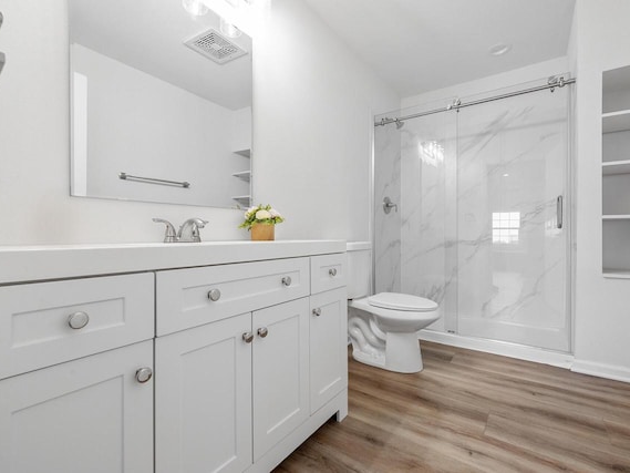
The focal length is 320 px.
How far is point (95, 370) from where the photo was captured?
0.71 metres

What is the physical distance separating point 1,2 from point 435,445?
2178 mm

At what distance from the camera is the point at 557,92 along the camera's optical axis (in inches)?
90.0

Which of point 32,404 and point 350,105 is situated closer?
point 32,404

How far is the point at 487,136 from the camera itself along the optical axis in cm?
273

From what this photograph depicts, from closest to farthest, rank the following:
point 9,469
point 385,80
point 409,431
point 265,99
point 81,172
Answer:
point 9,469, point 81,172, point 409,431, point 265,99, point 385,80

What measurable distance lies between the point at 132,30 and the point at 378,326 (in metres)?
2.13

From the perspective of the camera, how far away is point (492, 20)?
220cm

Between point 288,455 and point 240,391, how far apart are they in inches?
19.4

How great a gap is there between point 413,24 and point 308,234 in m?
1.70

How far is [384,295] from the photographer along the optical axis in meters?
2.35

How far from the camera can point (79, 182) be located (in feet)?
3.73

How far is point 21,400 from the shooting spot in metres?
0.61

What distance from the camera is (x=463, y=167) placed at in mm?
2807

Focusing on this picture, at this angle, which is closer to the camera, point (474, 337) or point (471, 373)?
point (471, 373)

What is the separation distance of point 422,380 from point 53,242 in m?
1.97

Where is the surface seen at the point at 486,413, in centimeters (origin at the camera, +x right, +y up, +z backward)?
(87, -90, -158)

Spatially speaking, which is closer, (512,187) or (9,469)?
(9,469)

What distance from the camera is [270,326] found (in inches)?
44.8

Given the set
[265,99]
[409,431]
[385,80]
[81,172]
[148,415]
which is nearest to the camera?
[148,415]

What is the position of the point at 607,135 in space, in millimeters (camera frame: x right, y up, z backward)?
(2194, 754, -2287)

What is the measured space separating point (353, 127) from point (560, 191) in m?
1.71

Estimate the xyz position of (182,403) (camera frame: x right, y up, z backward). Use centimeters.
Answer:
(-35, -44, -86)
